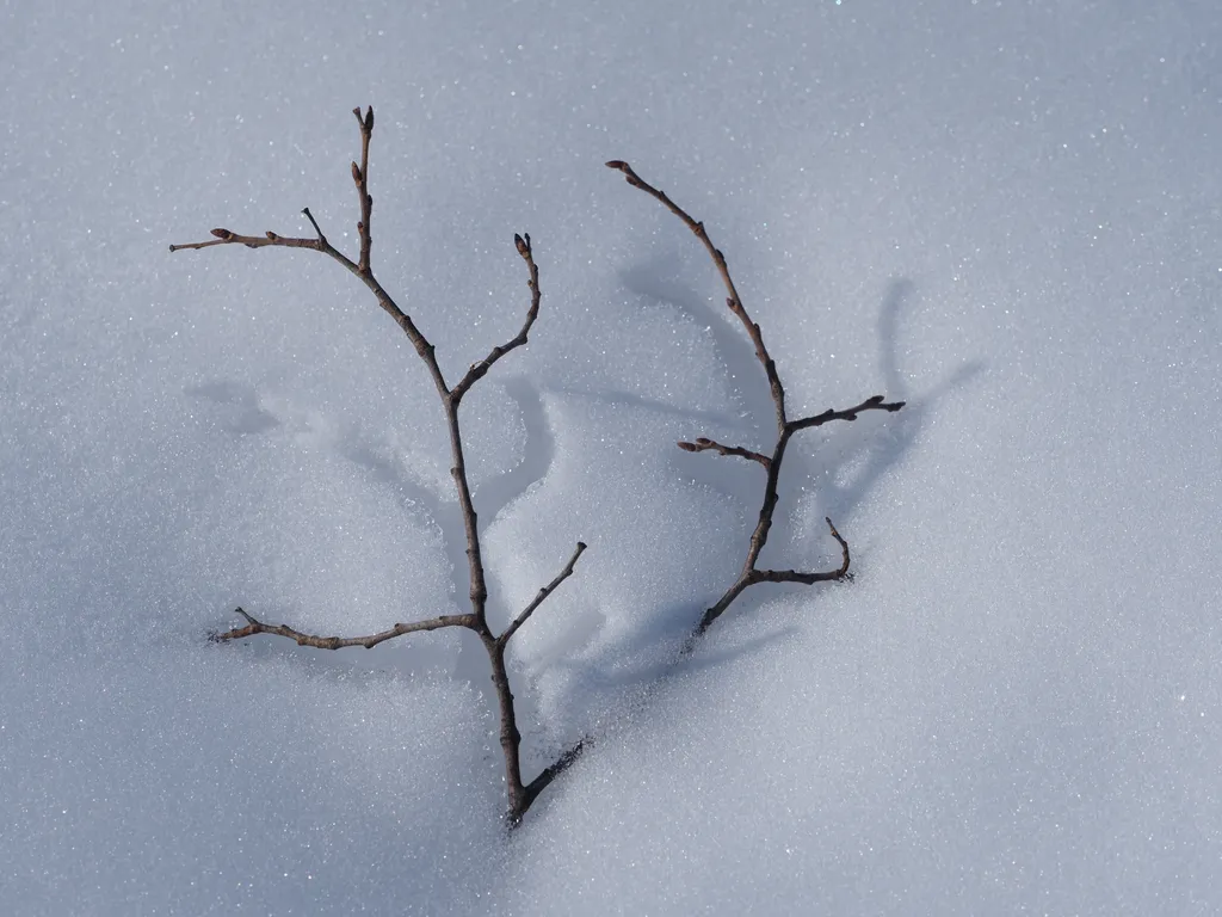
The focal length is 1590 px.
the depth at the branch fork at column 458, row 474? Answer in a sentence.
The branch fork at column 458, row 474 has a depth from the camera of 482 mm.

how far between the branch fork at column 458, row 474 and the point at column 554, row 240
Answer in a sentence.
A straight line from the branch fork at column 458, row 474 to the point at column 554, row 240 would be 96 mm long.

So how far is the point at column 1211, row 217 from the point at column 1068, row 620? Answer in a sentence.
In the real scene, the point at column 1211, row 217 and the point at column 1068, row 620 are separated by 142 mm, point to point.

